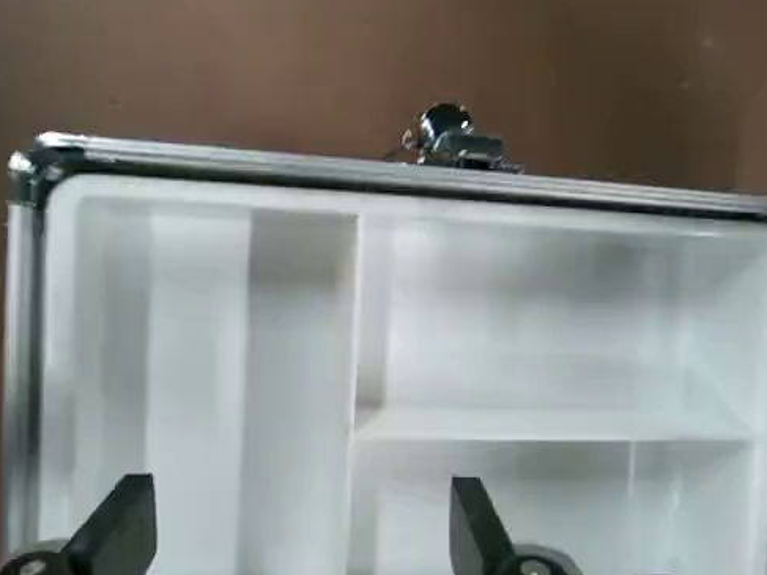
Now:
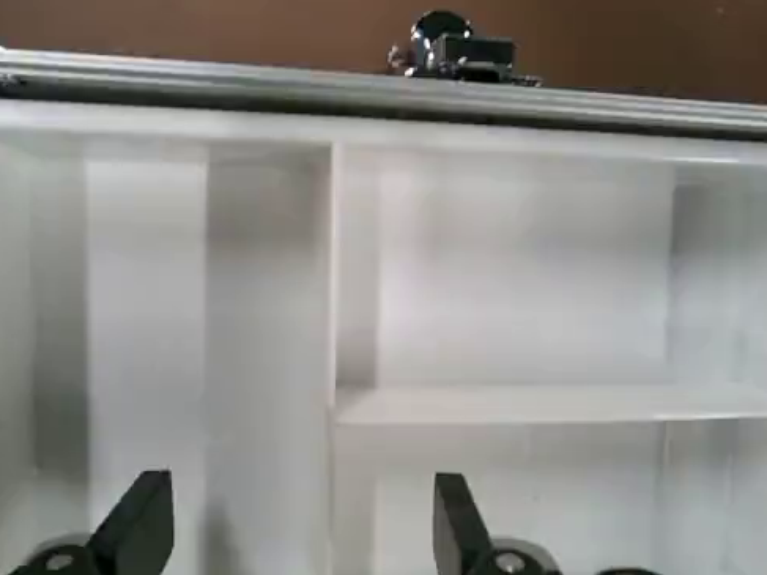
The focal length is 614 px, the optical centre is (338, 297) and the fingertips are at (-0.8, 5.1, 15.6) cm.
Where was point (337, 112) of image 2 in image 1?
[361, 189]
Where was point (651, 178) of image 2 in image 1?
[612, 243]
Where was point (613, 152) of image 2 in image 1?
[580, 223]
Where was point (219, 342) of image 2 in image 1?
[253, 363]
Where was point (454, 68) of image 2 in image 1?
[456, 157]
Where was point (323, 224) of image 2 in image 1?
[348, 274]
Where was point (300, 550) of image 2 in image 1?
[317, 545]
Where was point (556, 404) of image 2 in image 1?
[532, 420]
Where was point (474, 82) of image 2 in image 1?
[471, 169]
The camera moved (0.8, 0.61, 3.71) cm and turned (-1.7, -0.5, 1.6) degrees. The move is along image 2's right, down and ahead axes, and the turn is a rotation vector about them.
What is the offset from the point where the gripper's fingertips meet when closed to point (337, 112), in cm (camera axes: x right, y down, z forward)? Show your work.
Match in image 1: (361, 189)
Lens distortion: small
Without the rotation = (361, 189) rotated by (1.7, 0.5, -1.6) degrees = (363, 169)
Shift in y = 169 − 112 = 57 px
Pixels from centre = 169 − 297 = -128 px
Depth = (focal length × move down − pixels from centre × move ahead) ÷ shift = (614 × 0.61 − (-128) × 3.71) ÷ 57 = (374.54 − (-474.88)) ÷ 57 = 849.42 ÷ 57 = 14.9 cm
Right of the camera = (x − centre x) × depth ÷ focal length = (337 − 338) × 14.9 ÷ 614 = 0.0 cm
Down from the camera = (y − centre y) × depth ÷ focal length = (112 − 297) × 14.9 ÷ 614 = -4.5 cm
Offset = (right, down, depth) − fingertips = (0.0, -4.5, 14.9) − (-0.8, 5.1, 15.6) = (0.8, -9.6, -0.7) cm
Would closing now pinch that exact spot? no
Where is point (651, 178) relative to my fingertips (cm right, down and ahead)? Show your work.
Match in image 1: (612, 243)
Lens distortion: small
Without the rotation = (612, 243) rotated by (1.7, 0.5, -1.6) degrees = (617, 217)
Shift in y = 217 − 178 = 39 px
Pixels from centre = 217 − 297 = -80 px
Depth = (focal length × move down − pixels from centre × move ahead) ÷ shift = (614 × 0.61 − (-80) × 3.71) ÷ 39 = (374.54 − (-296.8)) ÷ 39 = 671.34 ÷ 39 = 17.2 cm
Right of the camera = (x − centre x) × depth ÷ focal length = (651 − 338) × 17.2 ÷ 614 = 8.8 cm
Down from the camera = (y − centre y) × depth ÷ focal length = (178 − 297) × 17.2 ÷ 614 = -3.3 cm
Offset = (right, down, depth) − fingertips = (8.8, -3.3, 17.2) − (-0.8, 5.1, 15.6) = (9.6, -8.4, 1.6) cm
Would closing now pinch that exact spot? no
